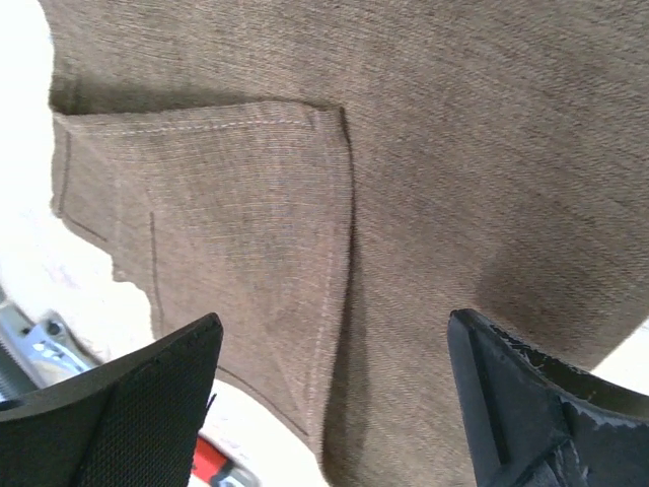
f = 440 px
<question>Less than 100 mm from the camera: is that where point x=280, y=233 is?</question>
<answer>no</answer>
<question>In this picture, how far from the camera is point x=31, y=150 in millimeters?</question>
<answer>approx. 266 mm</answer>
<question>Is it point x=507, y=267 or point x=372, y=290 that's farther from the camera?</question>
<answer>point x=372, y=290</answer>
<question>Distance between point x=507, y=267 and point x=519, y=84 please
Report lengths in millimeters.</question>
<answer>approx. 59 mm</answer>
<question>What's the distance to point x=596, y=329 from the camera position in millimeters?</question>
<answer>approx. 128 mm</answer>
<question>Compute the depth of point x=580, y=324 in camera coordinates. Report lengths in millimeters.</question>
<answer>approx. 131 mm</answer>
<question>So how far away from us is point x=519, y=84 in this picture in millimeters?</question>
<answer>approx. 116 mm</answer>
